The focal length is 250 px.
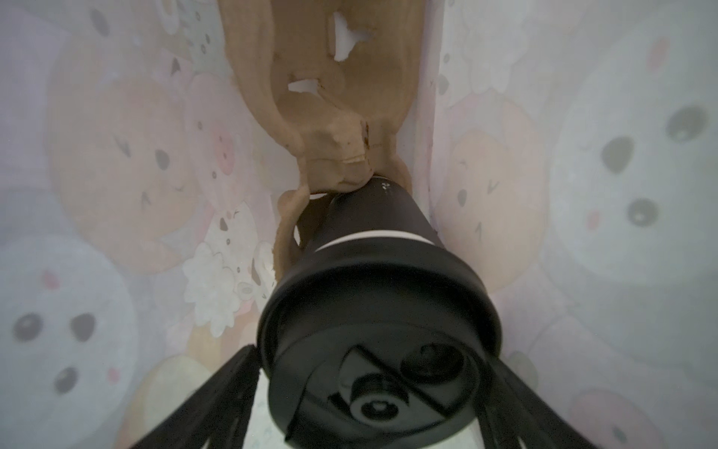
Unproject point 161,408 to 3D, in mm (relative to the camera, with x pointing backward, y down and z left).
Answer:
(-129, 92, 103)

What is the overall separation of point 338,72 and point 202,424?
6.69 inches

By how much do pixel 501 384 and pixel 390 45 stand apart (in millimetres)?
166

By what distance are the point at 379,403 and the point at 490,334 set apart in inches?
1.62

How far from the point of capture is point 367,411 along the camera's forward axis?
0.078 meters

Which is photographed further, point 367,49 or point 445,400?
point 367,49

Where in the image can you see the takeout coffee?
[373, 225]

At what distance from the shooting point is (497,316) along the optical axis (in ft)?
0.263

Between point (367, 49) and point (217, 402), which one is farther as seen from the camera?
point (367, 49)

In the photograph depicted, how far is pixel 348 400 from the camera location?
7.9 centimetres

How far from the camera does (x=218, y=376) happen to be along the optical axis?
0.080 m

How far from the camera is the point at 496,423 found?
76mm

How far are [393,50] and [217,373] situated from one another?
0.173 m

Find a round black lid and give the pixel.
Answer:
(380,311)

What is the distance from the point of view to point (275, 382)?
0.251 feet

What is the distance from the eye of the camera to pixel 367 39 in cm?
15.9

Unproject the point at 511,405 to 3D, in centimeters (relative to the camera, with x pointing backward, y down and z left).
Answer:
(-6.6, 4.6, -3.9)

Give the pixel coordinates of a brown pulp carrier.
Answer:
(341, 116)

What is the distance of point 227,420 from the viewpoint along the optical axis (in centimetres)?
8.0
